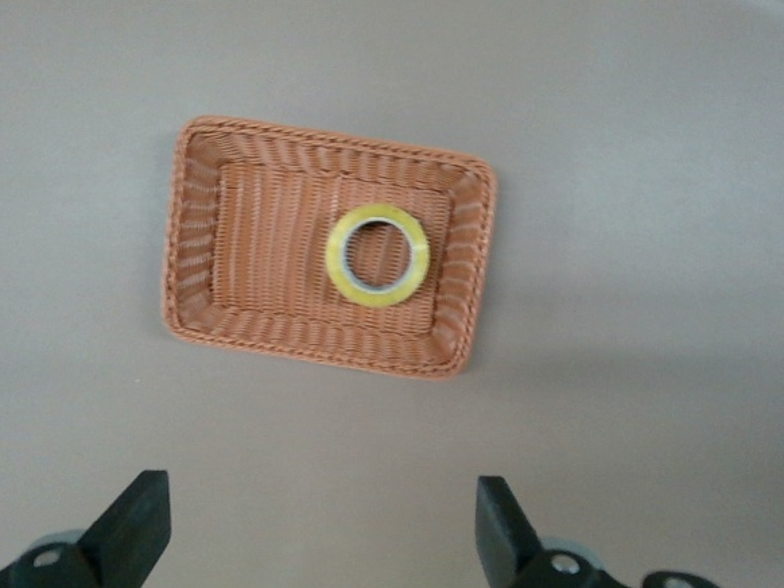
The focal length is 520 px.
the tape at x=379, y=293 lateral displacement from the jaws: right: 3.4 cm
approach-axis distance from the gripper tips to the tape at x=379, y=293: 42.1 cm
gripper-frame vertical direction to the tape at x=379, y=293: up
